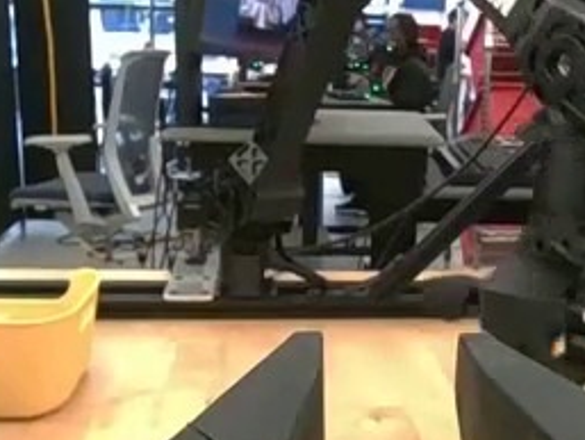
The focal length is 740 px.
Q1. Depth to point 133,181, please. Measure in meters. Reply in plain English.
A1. About 3.085 m from the camera.

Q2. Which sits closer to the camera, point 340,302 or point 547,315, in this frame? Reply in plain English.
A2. Point 547,315.

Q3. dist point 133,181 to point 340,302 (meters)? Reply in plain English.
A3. Just about 2.418 m.

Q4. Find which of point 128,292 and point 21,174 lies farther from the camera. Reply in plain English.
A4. Probably point 21,174.

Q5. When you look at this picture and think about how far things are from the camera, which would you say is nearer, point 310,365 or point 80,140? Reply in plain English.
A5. Point 310,365 is nearer.

